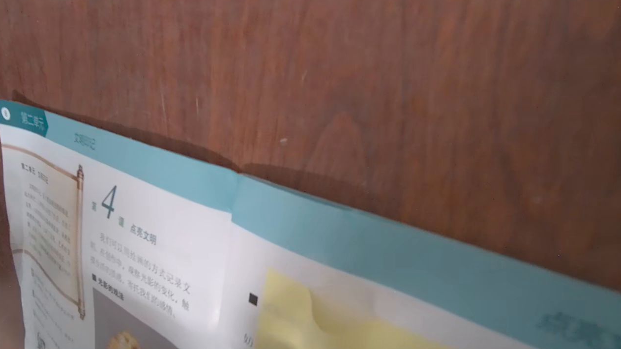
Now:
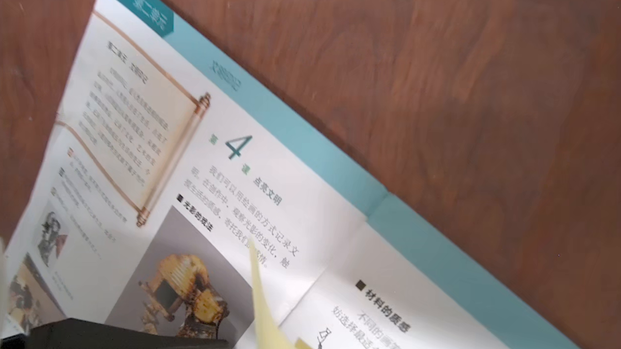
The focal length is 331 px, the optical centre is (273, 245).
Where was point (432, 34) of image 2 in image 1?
out of view
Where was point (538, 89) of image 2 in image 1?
out of view
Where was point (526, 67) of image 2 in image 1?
out of view
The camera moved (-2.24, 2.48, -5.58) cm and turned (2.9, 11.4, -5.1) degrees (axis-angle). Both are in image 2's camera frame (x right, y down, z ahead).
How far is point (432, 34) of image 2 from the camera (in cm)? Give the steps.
Match in image 1: out of view, so can't triangulate
Depth by eye ≈ 12.6 cm
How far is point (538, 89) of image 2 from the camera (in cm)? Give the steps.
Match in image 1: out of view, so can't triangulate
Depth by eye ≈ 11.5 cm
